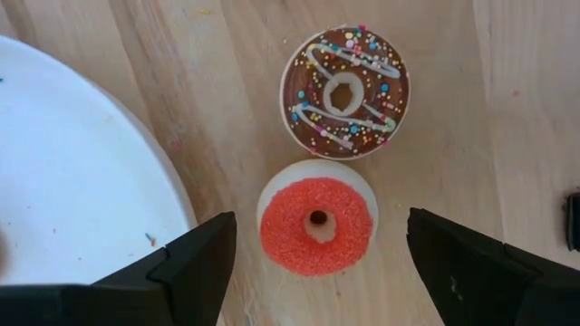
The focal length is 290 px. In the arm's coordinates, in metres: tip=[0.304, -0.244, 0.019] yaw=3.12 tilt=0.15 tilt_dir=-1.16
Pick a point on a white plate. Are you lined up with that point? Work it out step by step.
White plate: at (93, 193)
Going straight down, the gripper lands at: (319, 214)
Offset right in the image ≈ -0.107 m
Offset up in the image ≈ 0.001 m
Image right, in the arm's axes = (cos(yaw), sin(yaw)) = (cos(3.12), sin(3.12)) = (-1.000, 0.022)
Image up, in the arm's axes = (-sin(yaw), cos(yaw)) = (-0.022, -1.000)
Move = offset right × image right + offset up × image up = -0.107 × (-1.000, 0.022) + 0.001 × (-0.022, -1.000) = (0.107, -0.003) m
Goal = tip + move = (0.304, -0.244) + (0.107, -0.003) = (0.411, -0.247) m
Distance to move = √(0.107² + (-0.003)²) = 0.107 m
Lined up (within 0.02 m)? 0.107 ≥ 0.02, so no
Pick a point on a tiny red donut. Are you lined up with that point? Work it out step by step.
Tiny red donut: at (311, 258)
Going straight down, the gripper lands at: (319, 214)
Offset right in the image ≈ -0.003 m
Offset up in the image ≈ -0.018 m
Image right, in the arm's axes = (cos(yaw), sin(yaw)) = (cos(3.12), sin(3.12)) = (-1.000, 0.022)
Image up, in the arm's axes = (-sin(yaw), cos(yaw)) = (-0.022, -1.000)
Move = offset right × image right + offset up × image up = -0.003 × (-1.000, 0.022) + (-0.018) × (-0.022, -1.000) = (0.003, 0.018) m
Goal = tip + move = (0.304, -0.244) + (0.003, 0.018) = (0.307, -0.226) m
Distance to move = √(0.003² + 0.018²) = 0.018 m
Lined up (within 0.02 m)? 0.018 < 0.02, so yes
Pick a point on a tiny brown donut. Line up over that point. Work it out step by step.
Tiny brown donut: at (345, 89)
Going straight down, the gripper lands at: (319, 214)
Offset right in the image ≈ 0.009 m
Offset up in the image ≈ 0.047 m
Image right, in the arm's axes = (cos(yaw), sin(yaw)) = (cos(3.12), sin(3.12)) = (-1.000, 0.022)
Image up, in the arm's axes = (-sin(yaw), cos(yaw)) = (-0.022, -1.000)
Move = offset right × image right + offset up × image up = 0.009 × (-1.000, 0.022) + 0.047 × (-0.022, -1.000) = (-0.010, -0.047) m
Goal = tip + move = (0.304, -0.244) + (-0.010, -0.047) = (0.294, -0.291) m
Distance to move = √((-0.010)² + (-0.047)²) = 0.048 m
Lined up to begin with (within 0.02 m)? 0.048 ≥ 0.02, so no
